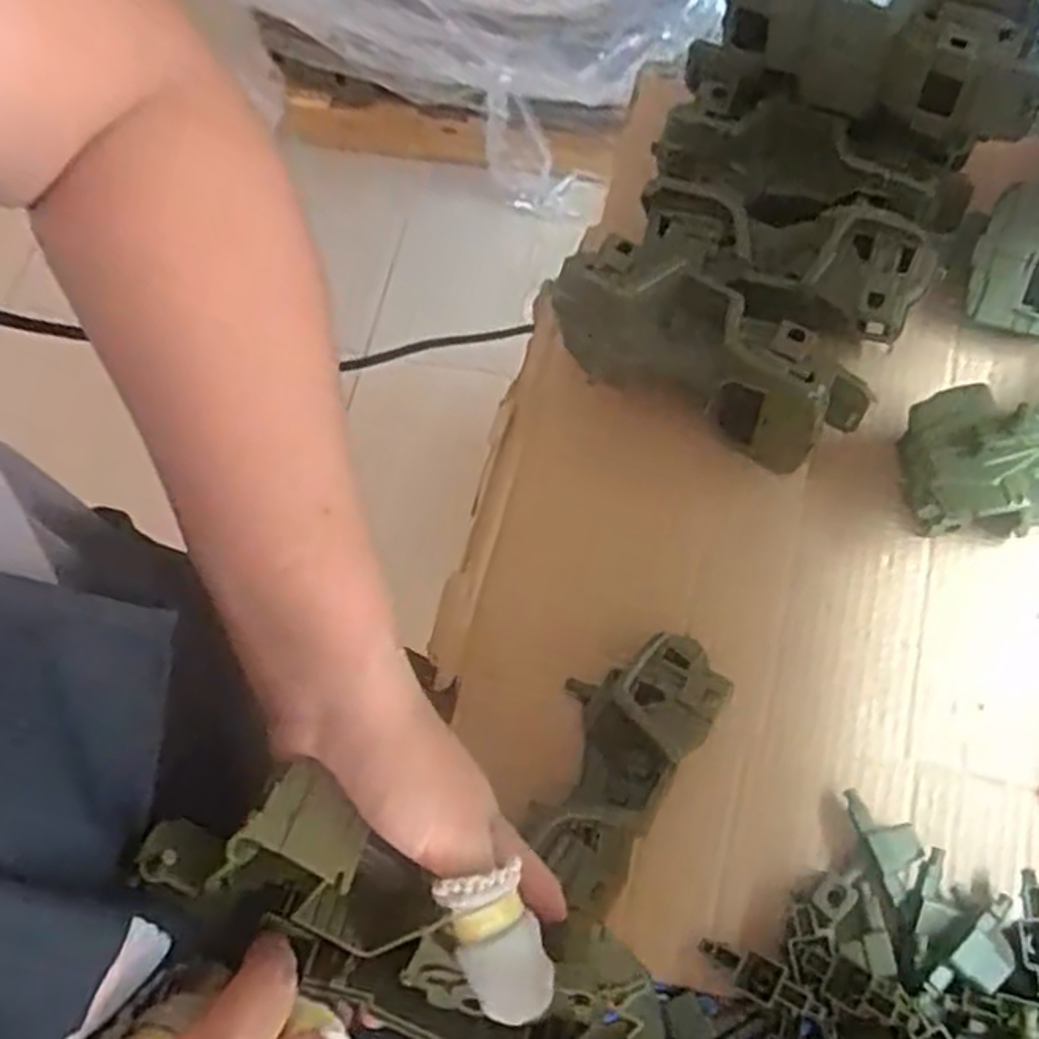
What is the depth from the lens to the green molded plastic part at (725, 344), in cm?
53.3
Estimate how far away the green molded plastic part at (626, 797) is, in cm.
47.7
